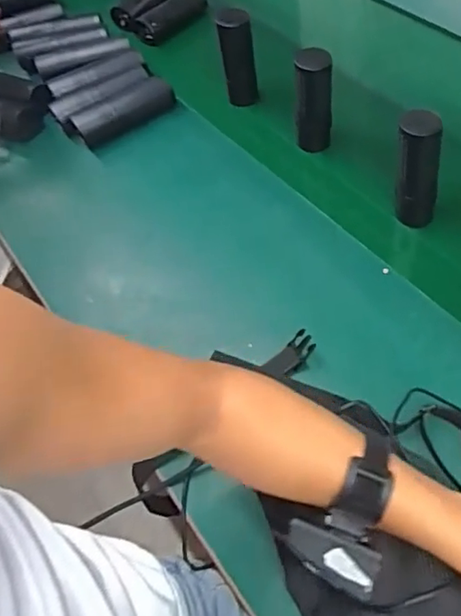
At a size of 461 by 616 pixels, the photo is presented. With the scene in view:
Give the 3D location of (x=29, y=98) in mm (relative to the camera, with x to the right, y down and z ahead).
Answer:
(-334, -367, 930)

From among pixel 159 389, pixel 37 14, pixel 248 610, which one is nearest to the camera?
pixel 159 389

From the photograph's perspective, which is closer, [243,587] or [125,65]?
[243,587]

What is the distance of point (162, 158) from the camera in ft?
2.772

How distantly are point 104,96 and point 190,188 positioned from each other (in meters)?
0.229

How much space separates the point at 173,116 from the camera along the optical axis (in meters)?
0.863

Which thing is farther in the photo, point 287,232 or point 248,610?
point 287,232

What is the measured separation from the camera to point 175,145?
0.844 meters

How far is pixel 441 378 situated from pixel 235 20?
60.4 centimetres

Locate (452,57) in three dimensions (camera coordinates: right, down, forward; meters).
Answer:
(0.443, -0.506, 0.924)

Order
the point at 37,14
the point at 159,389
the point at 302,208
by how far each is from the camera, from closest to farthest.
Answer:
1. the point at 159,389
2. the point at 302,208
3. the point at 37,14

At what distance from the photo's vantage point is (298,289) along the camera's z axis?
0.720 metres

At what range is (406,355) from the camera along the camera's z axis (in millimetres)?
599

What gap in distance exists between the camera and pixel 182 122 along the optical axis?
2.814 feet

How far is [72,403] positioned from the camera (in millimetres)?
314

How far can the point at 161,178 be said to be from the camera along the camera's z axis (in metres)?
0.842

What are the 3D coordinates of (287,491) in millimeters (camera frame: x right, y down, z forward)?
(49, 128, 437)

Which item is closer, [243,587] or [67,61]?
[243,587]

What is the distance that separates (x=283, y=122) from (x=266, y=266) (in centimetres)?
28.7

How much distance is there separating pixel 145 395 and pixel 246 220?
47.4 cm

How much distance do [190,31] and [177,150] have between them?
36.9 centimetres

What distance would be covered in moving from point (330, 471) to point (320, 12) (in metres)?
1.102

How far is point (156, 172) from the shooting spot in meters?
0.845
